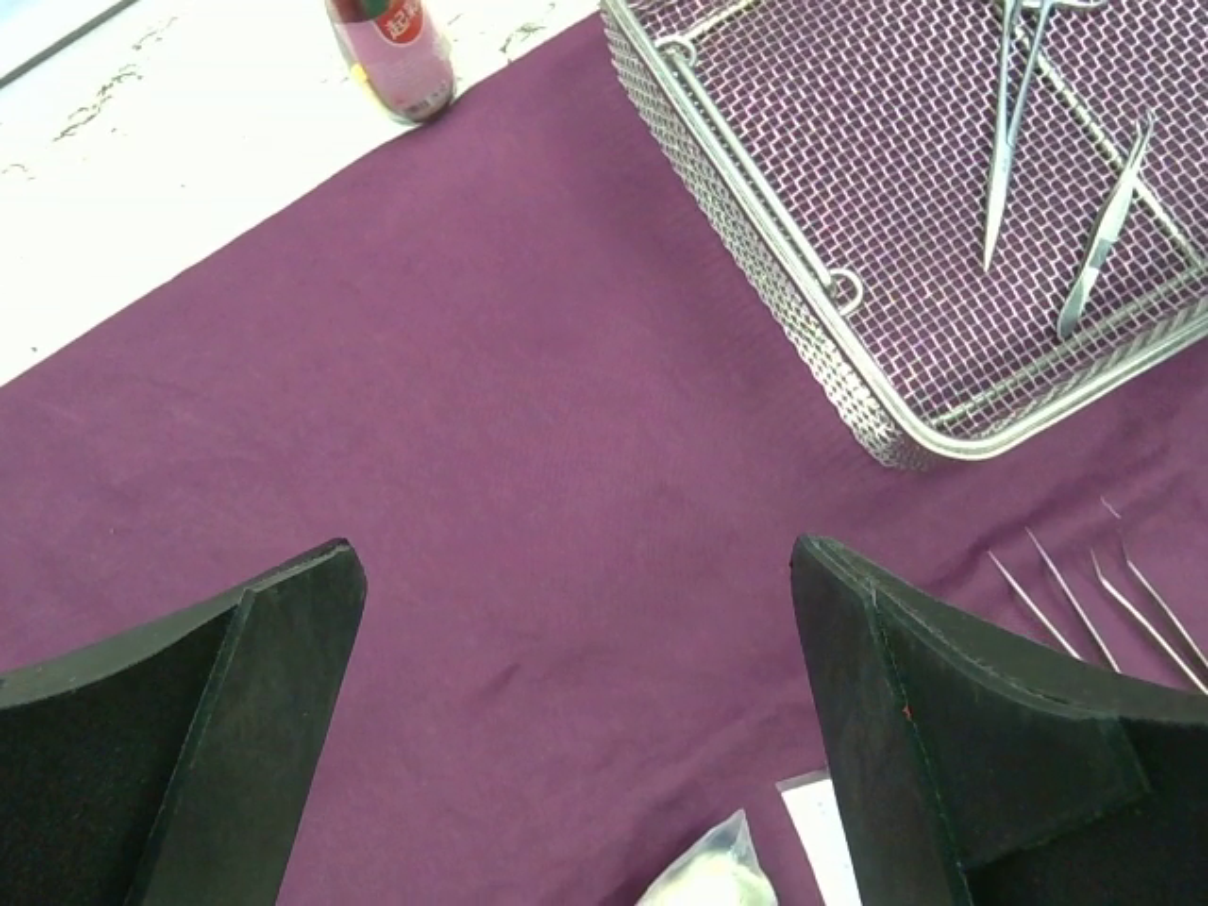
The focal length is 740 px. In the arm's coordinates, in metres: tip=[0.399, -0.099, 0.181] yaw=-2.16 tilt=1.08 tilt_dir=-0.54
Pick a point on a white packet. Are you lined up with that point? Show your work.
White packet: at (720, 872)
Where the gripper would land if lowered straight down: (626, 584)
Error right in the image ≈ 0.034 m
Error up in the image ≈ -0.103 m
Image right, in the arm's axes = (cos(yaw), sin(yaw)) = (cos(-2.16), sin(-2.16)) = (-0.556, -0.831)
Image up, in the arm's axes = (-sin(yaw), cos(yaw)) = (0.831, -0.556)
Move = error right × image right + error up × image up = 0.034 × (-0.556, -0.831) + (-0.103) × (0.831, -0.556) = (-0.104, 0.029) m
Goal = tip + move = (0.399, -0.099) + (-0.104, 0.029) = (0.295, -0.070) m
Length of the move = √((-0.104)² + 0.029²) = 0.108 m
Lined up (within 0.02 m)? 0.108 ≥ 0.02, so no
